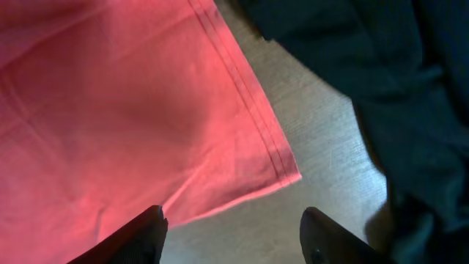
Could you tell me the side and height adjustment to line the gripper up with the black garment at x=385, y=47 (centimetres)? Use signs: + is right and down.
9.0, -5.8
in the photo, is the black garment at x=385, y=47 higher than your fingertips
yes
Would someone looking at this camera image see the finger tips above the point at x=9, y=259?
yes
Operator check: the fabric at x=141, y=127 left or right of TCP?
left
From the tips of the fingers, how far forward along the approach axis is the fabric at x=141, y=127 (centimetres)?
9.1
